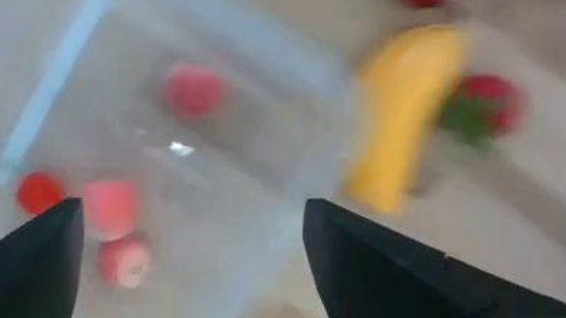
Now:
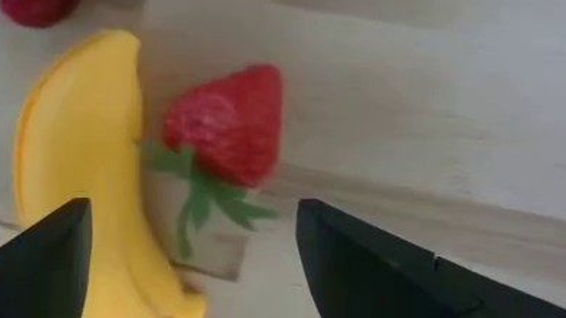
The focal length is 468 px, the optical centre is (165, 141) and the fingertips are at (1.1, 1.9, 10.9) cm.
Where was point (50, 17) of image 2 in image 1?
[419, 5]
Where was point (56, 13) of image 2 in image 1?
[423, 5]
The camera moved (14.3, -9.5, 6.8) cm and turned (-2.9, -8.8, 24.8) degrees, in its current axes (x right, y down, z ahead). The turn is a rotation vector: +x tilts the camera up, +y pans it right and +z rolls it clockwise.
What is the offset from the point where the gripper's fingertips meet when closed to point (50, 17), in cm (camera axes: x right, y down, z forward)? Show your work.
Match in image 1: (419, 5)
Lens distortion: small
Corrected for the turn = (419, 5) rotated by (2.9, 8.8, -24.8) degrees = (427, -156)
Disparity in x = 427 - 50 = 377 px
Pixels from centre = 427 - 165 = 262 px
Depth = (focal length * move right - pixels from centre * move ahead) / disparity = (468 * 14.3 - 262 * 6.8) / 377 = (6692.4 - 1781.6) / 377 = 4910.8 / 377 = 13.0 cm
Right of the camera = (x - centre x) * depth / focal length = (50 - 165) * 13.0 / 468 = -3.2 cm
Down from the camera = (y - centre y) * depth / focal length = (17 - 141) * 13.0 / 468 = -3.4 cm
Offset = (right, down, depth) - fingertips = (-3.2, -3.4, 13.0) - (1.1, 1.9, 10.9) = (-4.3, -5.3, 2.1) cm
If I closed now, would that point be between the fingertips? no
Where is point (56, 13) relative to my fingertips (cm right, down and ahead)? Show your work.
Match in image 1: (423, 5)
Lens distortion: small
Corrected for the turn = (423, 5) rotated by (2.9, 8.8, -24.8) degrees = (431, -159)
Disparity in x = 431 - 56 = 375 px
Pixels from centre = 431 - 165 = 266 px
Depth = (focal length * move right - pixels from centre * move ahead) / disparity = (468 * 14.3 - 266 * 6.8) / 375 = (6692.4 - 1808.8) / 375 = 4883.6 / 375 = 13.0 cm
Right of the camera = (x - centre x) * depth / focal length = (56 - 165) * 13.0 / 468 = -3.0 cm
Down from the camera = (y - centre y) * depth / focal length = (13 - 141) * 13.0 / 468 = -3.6 cm
Offset = (right, down, depth) - fingertips = (-3.0, -3.6, 13.0) - (1.1, 1.9, 10.9) = (-4.1, -5.5, 2.1) cm
If I closed now, would that point be between the fingertips? no
